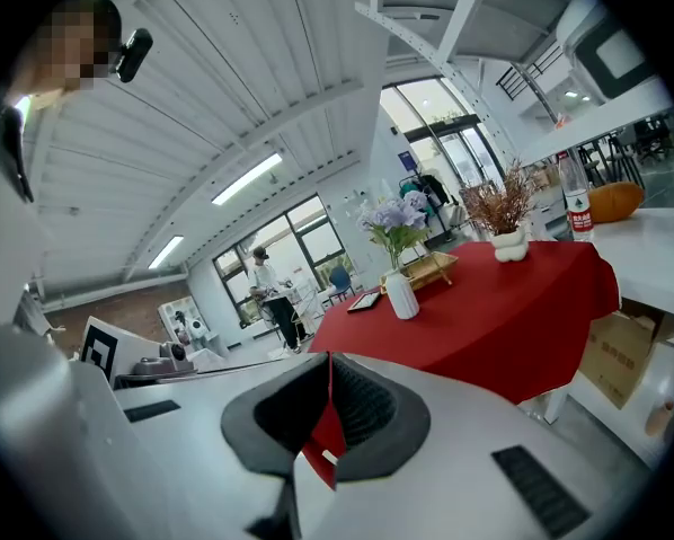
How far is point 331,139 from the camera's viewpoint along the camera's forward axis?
256.7 cm

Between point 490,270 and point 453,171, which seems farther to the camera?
point 453,171

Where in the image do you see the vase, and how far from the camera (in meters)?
(400, 295), 0.396 meters

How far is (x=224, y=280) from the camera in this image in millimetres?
4128

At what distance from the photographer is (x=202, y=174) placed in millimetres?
1779

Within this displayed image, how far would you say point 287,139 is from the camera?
2.12 m

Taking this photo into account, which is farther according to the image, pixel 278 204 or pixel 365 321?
pixel 278 204

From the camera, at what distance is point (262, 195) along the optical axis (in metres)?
3.33

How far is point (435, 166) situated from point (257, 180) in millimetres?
3914

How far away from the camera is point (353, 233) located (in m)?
3.17

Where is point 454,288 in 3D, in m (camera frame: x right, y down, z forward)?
(0.322, 0.049, 0.413)

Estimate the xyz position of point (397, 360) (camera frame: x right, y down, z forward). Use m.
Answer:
(0.109, 0.163, 0.278)

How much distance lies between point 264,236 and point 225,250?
1.20 meters

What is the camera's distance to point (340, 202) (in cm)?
340.2

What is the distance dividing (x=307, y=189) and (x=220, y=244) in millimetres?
2632

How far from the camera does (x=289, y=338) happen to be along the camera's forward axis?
245.9 centimetres

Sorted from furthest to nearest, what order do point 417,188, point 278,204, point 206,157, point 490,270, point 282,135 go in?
point 278,204 → point 417,188 → point 282,135 → point 206,157 → point 490,270

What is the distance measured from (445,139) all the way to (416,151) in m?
1.01
